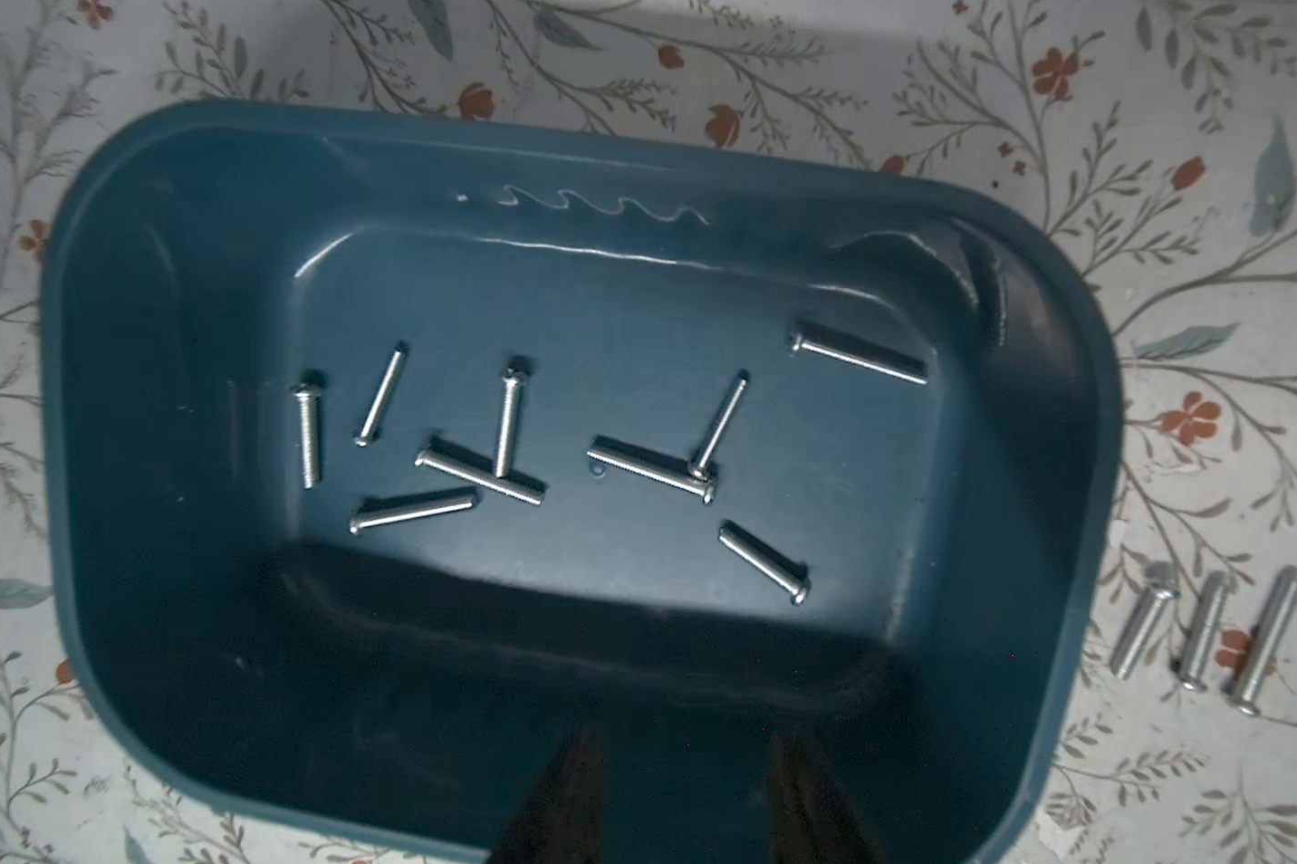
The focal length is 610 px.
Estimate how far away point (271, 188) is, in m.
0.171
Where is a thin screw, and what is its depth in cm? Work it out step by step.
Position in the image: (1283, 597)
Edges: (1241, 711), (1291, 566)
Span in the image = √((1291 − 1241)² + (711 − 566)²) = 153 px
Physical span ≈ 4.6 cm
Depth = focal length × physical span / span in the image = 610 × 4.6 / 153 = 18.3 cm
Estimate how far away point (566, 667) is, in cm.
21.4
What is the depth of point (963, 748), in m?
0.165
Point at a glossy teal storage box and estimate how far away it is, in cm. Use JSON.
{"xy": [353, 687], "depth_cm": 20.0}
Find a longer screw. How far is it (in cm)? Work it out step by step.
Position in the image: (305, 389)
Edges: (307, 381), (307, 488)
Span in the image = 488 − 381 = 107 px
Physical span ≈ 3.5 cm
Depth = focal length × physical span / span in the image = 610 × 3.5 / 107 = 20.0 cm
